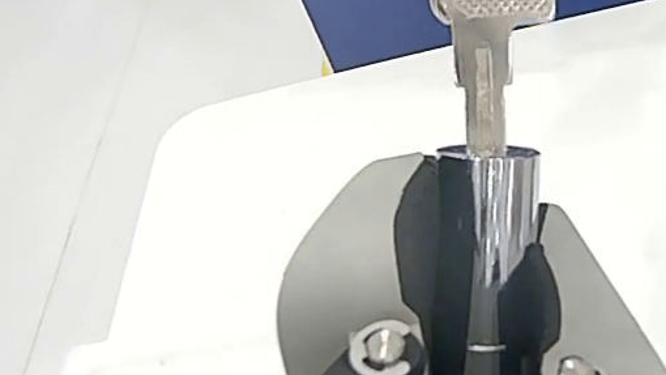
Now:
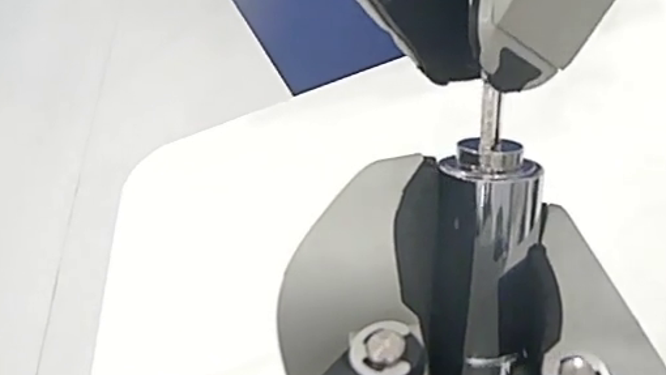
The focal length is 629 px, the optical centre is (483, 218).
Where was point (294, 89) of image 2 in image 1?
[336, 66]
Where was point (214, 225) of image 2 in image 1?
[248, 190]
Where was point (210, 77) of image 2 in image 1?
[244, 48]
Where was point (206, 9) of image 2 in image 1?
out of view
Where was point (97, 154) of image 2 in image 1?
[123, 112]
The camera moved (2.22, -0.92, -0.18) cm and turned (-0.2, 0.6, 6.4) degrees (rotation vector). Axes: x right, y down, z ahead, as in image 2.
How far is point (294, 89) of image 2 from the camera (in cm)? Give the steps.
Same point in image 1: (336, 66)
Lens distortion: small
With the camera's turn undone = (336, 66) rotated by (0.2, -0.6, -6.4) degrees = (313, 81)
Shift in x = 313 - 294 = 19 px
Pixels from centre = 313 - 483 = -170 px
Depth = (focal length * move right - pixels from centre * move ahead) / shift = (629 * 2.22 - (-170) * (-0.18)) / 19 = (1396.38 - 30.6) / 19 = 1365.78 / 19 = 71.9 cm
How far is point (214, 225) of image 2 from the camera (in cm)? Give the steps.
Same point in image 1: (248, 190)
Lens distortion: small
With the camera's turn undone = (248, 190) rotated by (0.2, -0.6, -6.4) degrees = (239, 215)
Shift in x = 239 - 214 = 25 px
Pixels from centre = 239 - 483 = -244 px
Depth = (focal length * move right - pixels from centre * move ahead) / shift = (629 * 2.22 - (-244) * (-0.18)) / 25 = (1396.38 - 43.92) / 25 = 1352.46 / 25 = 54.1 cm
